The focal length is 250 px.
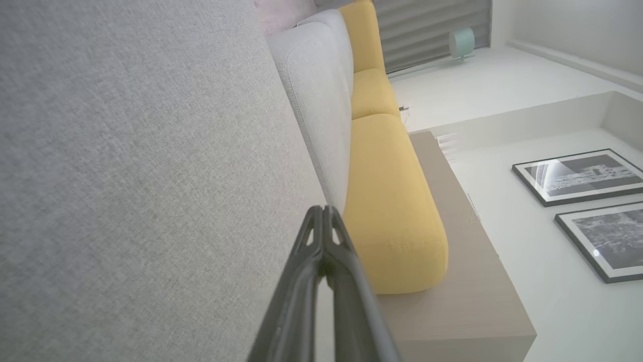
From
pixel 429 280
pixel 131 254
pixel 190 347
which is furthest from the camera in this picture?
pixel 429 280

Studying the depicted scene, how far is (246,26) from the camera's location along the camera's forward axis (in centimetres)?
31.0

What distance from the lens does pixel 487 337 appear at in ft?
2.538

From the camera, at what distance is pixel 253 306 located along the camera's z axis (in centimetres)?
22.0

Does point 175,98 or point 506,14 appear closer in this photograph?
point 175,98

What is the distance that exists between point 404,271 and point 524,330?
40.6 centimetres

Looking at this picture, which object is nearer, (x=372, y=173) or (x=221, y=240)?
(x=221, y=240)

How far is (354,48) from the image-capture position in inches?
101.40

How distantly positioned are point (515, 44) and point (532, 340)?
11.715 feet

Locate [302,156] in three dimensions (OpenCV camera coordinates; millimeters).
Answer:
(-32, -60, 416)

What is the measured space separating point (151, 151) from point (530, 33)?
4052 millimetres

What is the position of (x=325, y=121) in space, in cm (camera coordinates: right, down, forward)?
(1.2, -20.1, 70.9)

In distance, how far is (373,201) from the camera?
0.956 metres

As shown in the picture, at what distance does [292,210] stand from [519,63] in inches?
130.06

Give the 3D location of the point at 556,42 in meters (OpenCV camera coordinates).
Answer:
(2.410, -1.527, 2.373)

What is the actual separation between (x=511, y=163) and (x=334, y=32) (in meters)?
1.530

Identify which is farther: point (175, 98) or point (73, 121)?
point (175, 98)

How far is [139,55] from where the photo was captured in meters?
0.150

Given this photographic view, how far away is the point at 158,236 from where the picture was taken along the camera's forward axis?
14.7cm

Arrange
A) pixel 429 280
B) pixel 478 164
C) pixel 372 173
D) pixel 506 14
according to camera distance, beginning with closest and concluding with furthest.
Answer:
pixel 429 280 → pixel 372 173 → pixel 478 164 → pixel 506 14

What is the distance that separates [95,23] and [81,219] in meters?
0.108

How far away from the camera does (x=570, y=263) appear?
1100mm

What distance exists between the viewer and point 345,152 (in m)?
0.937
